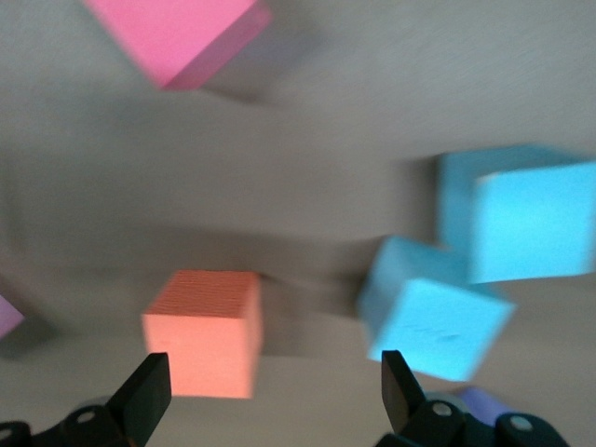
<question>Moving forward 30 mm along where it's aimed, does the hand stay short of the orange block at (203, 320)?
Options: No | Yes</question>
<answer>Yes</answer>
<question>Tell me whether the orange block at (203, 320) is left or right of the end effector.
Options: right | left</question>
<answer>left</answer>
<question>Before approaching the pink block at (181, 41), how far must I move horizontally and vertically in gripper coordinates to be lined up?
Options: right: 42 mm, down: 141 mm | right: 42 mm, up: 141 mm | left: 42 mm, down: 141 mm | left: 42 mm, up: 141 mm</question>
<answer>left: 42 mm, up: 141 mm</answer>
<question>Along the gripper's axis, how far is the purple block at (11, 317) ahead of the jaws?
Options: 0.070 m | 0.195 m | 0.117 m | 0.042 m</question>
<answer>0.117 m</answer>
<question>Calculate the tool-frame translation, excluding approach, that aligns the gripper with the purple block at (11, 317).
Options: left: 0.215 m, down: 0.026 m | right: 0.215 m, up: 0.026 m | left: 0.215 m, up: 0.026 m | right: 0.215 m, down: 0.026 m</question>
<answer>left: 0.215 m, down: 0.026 m</answer>
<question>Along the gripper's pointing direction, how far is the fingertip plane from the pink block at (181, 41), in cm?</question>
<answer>1.1 cm</answer>
